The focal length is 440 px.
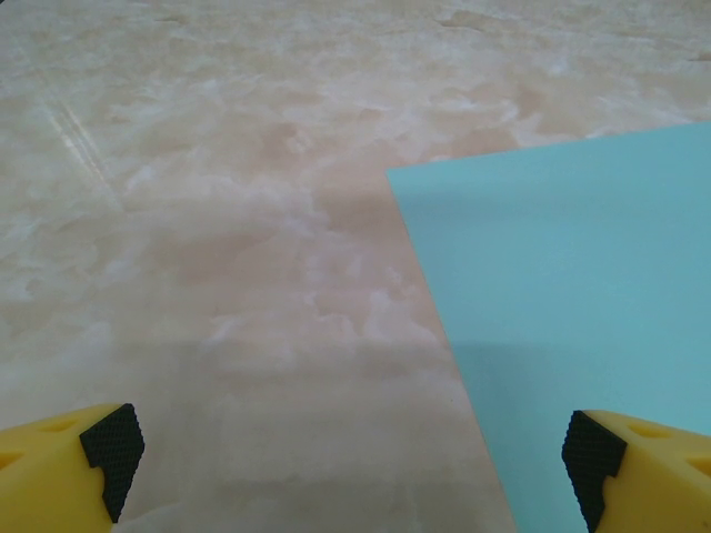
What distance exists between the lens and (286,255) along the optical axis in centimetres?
19.0

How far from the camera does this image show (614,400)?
0.150 meters

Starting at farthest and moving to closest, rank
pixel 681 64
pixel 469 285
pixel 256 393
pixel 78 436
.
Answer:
pixel 681 64
pixel 469 285
pixel 256 393
pixel 78 436

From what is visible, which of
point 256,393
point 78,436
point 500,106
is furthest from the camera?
point 500,106

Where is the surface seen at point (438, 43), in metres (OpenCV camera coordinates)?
(0.061, -0.154, 0.295)

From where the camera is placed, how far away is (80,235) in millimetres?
200

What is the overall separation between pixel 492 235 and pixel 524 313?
4.0 cm

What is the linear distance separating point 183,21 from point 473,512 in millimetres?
362

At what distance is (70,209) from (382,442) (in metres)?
0.183

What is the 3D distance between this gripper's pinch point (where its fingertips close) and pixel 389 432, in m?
0.057

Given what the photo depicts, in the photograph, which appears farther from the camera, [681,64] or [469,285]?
[681,64]

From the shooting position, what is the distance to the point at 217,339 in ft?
0.548

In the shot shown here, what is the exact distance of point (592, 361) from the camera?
15.8 centimetres

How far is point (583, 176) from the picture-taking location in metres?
0.216

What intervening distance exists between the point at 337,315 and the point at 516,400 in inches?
2.81

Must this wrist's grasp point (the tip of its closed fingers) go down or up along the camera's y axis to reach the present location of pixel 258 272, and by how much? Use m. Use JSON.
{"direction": "up", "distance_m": 0.033}

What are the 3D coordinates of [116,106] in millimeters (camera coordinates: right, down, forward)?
(-140, -99, 261)

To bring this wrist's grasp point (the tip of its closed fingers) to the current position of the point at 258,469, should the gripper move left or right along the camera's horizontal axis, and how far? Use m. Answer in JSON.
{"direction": "left", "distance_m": 0.030}

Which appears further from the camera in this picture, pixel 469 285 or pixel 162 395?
pixel 469 285

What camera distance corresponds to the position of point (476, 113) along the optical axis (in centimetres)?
24.8

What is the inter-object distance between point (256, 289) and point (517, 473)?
116mm

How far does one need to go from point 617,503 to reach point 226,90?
27.4cm

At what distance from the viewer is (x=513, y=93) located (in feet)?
0.848

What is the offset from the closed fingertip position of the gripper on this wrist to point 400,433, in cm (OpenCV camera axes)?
(1.7, 2.0, 5.1)

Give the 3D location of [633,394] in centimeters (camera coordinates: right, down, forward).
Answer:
(9.9, 4.3, 15.0)

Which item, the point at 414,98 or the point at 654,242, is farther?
the point at 414,98

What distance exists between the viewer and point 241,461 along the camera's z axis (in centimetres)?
14.1
